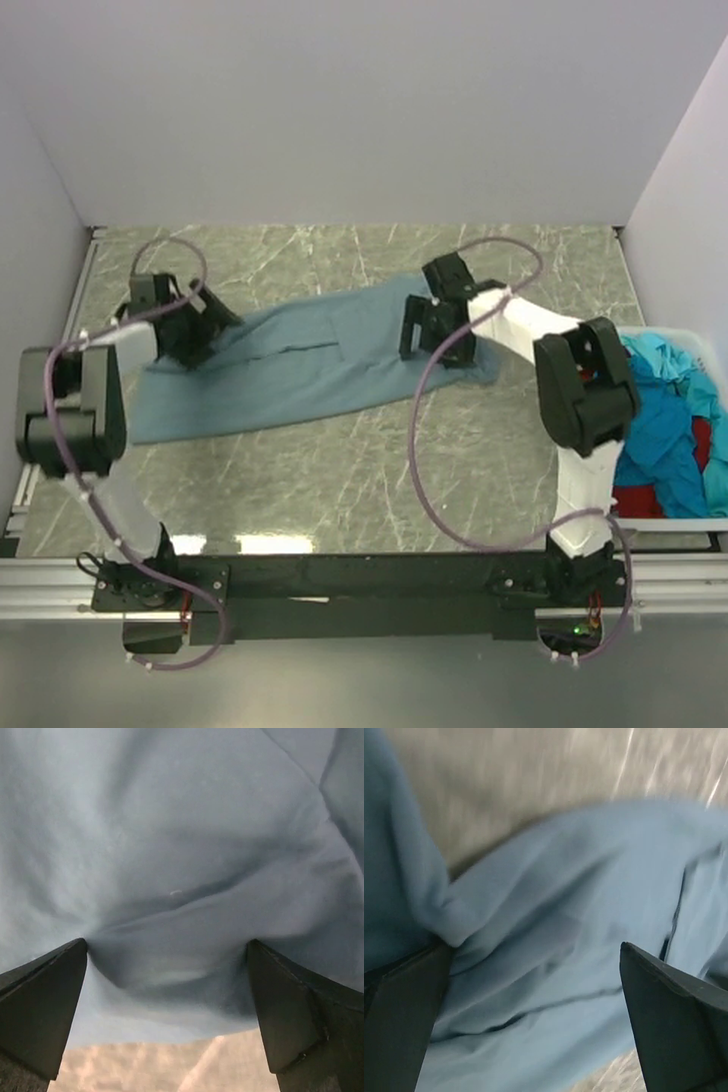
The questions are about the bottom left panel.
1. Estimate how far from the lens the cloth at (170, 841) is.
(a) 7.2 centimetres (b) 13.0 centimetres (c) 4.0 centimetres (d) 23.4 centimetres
(b)
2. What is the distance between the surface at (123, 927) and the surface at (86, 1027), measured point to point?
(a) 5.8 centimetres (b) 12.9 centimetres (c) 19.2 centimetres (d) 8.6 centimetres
(d)
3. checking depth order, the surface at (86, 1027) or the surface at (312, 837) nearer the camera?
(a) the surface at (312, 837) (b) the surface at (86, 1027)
(a)
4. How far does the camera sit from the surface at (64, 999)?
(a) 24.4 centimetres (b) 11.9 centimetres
(b)
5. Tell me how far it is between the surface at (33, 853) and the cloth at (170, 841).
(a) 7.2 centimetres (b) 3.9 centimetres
(a)
